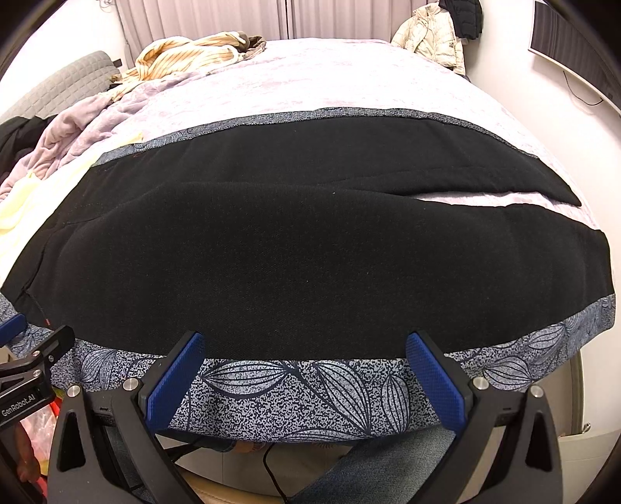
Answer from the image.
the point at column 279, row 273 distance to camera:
12.5cm
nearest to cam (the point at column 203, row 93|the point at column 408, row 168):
The point at column 408, row 168
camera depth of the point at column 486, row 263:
12.2cm
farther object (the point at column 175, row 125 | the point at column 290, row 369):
The point at column 175, row 125
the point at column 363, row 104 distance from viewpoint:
28.0cm
